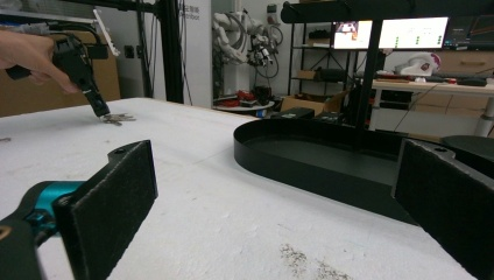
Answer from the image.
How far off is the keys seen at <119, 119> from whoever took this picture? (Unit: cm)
49.7 centimeters
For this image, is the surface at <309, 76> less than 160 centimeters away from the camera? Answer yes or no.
no
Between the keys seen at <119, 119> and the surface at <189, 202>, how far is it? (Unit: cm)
34.1 centimeters
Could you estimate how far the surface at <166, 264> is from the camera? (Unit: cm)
16.8 centimeters
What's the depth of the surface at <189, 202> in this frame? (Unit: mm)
236 millimeters
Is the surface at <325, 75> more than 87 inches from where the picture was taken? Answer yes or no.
yes
